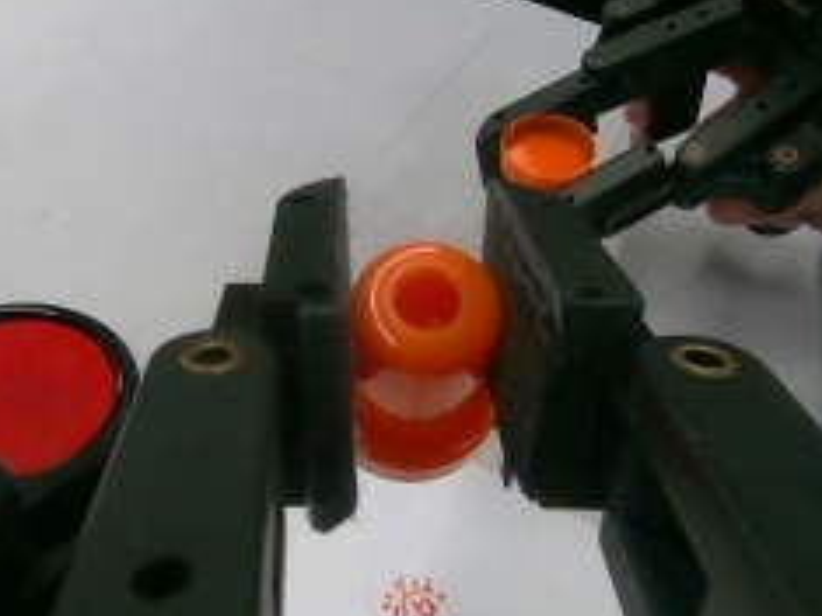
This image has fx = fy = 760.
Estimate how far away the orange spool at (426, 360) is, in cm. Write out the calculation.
True size ≈ 3.2 cm
Edges: (426, 243), (426, 477)
Size in the image = 477 − 243 = 234 px
Depth = focal length × true size ÷ size in the image = 760 × 3.2 ÷ 234 = 10.4 cm
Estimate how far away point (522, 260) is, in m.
0.09
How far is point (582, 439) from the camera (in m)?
0.09
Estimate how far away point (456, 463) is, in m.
0.11
